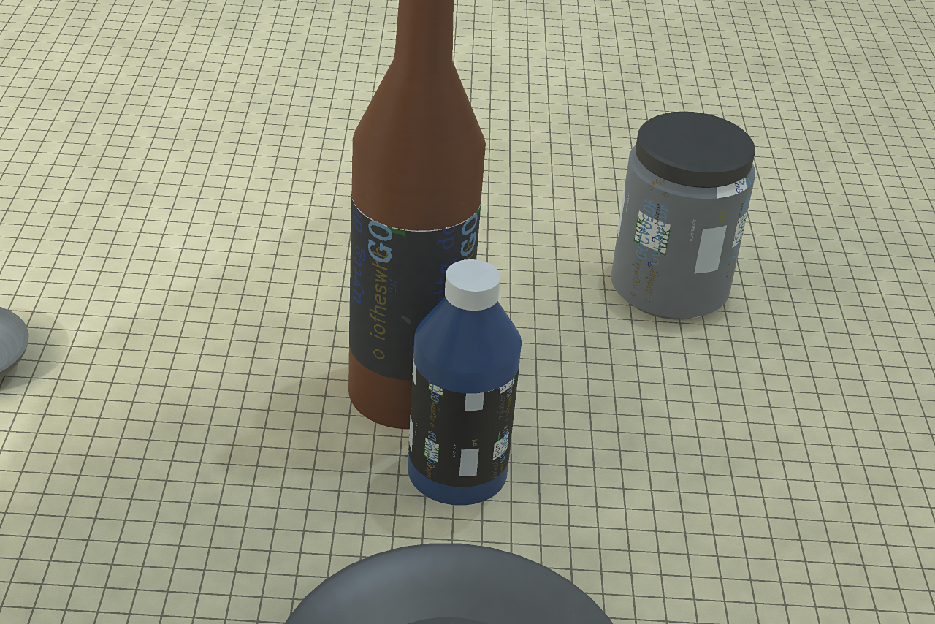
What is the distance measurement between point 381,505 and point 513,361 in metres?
0.124

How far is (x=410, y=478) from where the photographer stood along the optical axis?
0.853 meters

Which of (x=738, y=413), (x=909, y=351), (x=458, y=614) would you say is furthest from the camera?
(x=909, y=351)

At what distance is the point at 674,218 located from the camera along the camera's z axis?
0.945 metres

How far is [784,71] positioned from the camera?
132.0cm

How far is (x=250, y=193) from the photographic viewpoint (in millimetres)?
1095

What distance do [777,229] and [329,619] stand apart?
52.5 cm

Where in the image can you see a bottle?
(464, 389)

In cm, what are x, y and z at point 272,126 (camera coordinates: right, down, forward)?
(-16.2, -15.4, 117.9)

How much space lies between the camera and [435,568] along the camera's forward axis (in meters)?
0.779

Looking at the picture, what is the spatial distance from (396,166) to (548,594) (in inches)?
9.74

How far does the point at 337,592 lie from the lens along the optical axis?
0.758 metres

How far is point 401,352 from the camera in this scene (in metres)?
0.853

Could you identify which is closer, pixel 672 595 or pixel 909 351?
pixel 672 595

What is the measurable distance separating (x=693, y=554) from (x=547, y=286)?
267mm

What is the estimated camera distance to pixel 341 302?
99.1cm

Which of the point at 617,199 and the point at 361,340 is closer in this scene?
the point at 361,340

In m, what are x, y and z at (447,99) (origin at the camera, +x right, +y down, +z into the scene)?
(-0.011, -0.116, 0.773)
